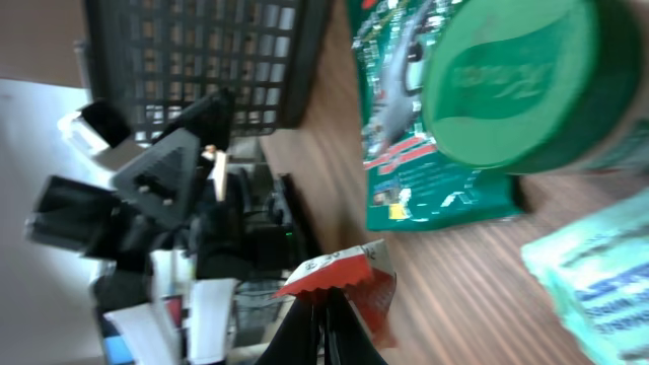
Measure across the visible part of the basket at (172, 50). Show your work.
True size ≈ 27.7 cm
Edges: (82, 71), (312, 71)
Size in pixels = 312 − 82 = 230 px
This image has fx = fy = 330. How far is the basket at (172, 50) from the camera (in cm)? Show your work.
Depth = focal length × true size ÷ size in pixels = 330 × 27.7 ÷ 230 = 39.7 cm
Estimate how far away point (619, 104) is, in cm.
9.2
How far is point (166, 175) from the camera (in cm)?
26.2
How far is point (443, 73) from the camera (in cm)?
13.0
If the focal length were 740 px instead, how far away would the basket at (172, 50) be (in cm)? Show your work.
Depth = focal length × true size ÷ size in pixels = 740 × 27.7 ÷ 230 = 89.1 cm
